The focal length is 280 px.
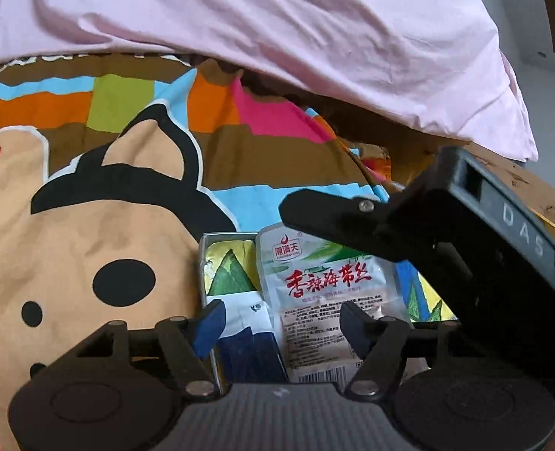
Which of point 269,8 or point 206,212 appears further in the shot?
point 269,8

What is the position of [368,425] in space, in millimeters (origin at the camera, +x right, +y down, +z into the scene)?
(18, 40, 44)

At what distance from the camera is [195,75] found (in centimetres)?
26.4

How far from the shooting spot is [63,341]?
0.107 meters

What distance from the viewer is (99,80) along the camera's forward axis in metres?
0.207

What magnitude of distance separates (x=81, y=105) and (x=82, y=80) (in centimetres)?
5.2

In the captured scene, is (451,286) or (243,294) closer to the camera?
(451,286)

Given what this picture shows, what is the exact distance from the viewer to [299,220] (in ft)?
0.360

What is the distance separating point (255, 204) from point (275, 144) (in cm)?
8.4

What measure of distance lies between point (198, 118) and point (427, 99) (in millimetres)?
441

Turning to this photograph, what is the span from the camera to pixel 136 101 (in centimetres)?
20.7

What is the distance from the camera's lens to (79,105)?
0.591ft

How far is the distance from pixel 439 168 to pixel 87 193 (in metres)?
0.184

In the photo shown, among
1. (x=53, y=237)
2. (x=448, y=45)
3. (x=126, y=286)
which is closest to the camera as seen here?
(x=53, y=237)

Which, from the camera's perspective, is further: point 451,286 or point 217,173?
point 217,173

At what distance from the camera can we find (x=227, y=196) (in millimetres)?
237

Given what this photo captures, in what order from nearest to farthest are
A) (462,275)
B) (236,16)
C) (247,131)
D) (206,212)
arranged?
(462,275) → (206,212) → (247,131) → (236,16)

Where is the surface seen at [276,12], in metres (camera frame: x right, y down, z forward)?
(-0.003, -0.310, 0.320)

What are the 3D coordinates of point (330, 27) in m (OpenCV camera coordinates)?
(0.079, -0.303, 0.344)

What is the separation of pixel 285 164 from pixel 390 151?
1.464 feet

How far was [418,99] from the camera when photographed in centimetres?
44.5

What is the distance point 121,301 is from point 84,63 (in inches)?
10.35

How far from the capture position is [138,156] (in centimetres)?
18.7
